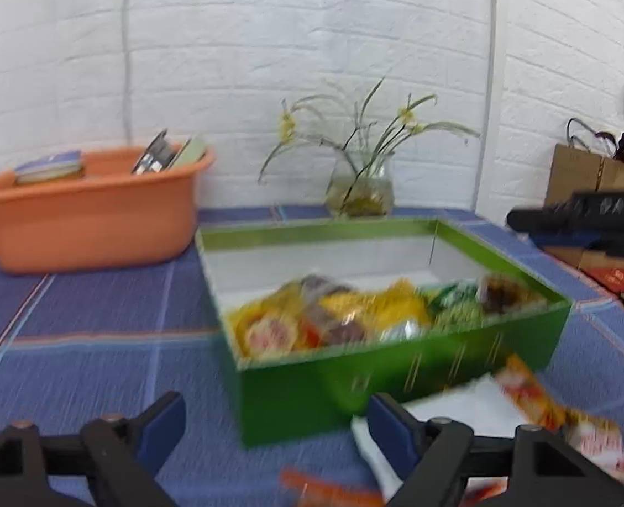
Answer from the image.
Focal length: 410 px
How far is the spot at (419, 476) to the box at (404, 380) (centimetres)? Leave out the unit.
18
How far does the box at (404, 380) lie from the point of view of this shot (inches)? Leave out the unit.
10
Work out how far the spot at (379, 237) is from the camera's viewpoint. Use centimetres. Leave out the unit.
44
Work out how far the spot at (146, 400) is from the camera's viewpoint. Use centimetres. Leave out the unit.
26
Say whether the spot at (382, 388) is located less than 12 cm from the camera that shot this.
no
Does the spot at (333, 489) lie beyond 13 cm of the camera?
yes
